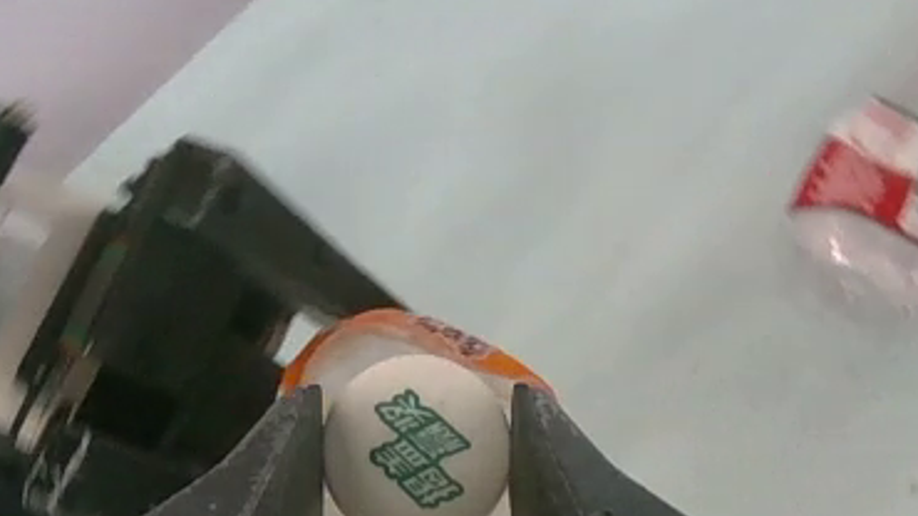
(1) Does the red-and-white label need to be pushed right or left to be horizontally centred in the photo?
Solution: Left
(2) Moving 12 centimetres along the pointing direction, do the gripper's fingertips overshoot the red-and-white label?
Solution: No
